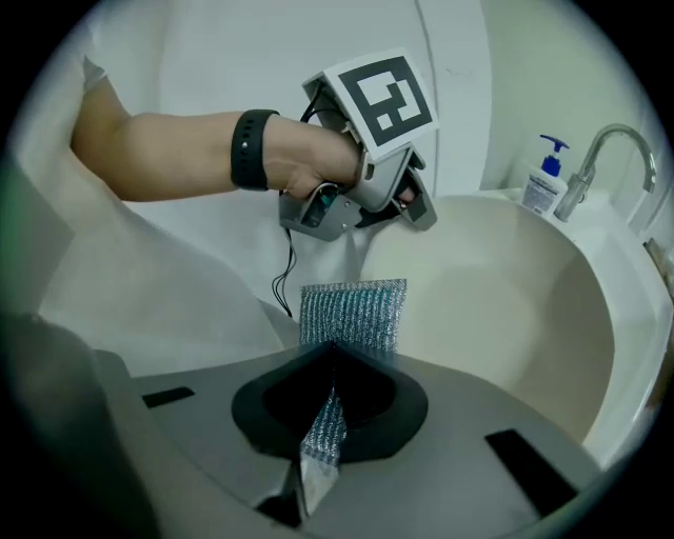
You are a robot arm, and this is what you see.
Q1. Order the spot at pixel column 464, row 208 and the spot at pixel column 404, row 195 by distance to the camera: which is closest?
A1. The spot at pixel column 404, row 195

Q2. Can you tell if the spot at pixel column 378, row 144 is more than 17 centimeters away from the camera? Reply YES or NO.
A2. NO

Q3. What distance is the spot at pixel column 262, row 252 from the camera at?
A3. 29.6 centimeters

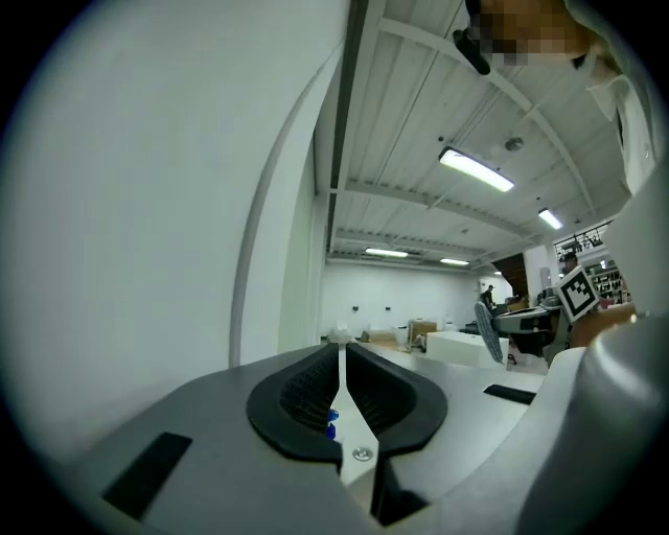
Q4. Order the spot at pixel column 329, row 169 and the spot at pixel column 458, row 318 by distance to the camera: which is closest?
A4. The spot at pixel column 329, row 169

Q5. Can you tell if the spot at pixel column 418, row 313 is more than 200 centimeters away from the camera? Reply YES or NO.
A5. YES

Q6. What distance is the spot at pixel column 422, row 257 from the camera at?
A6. 428.0 centimeters

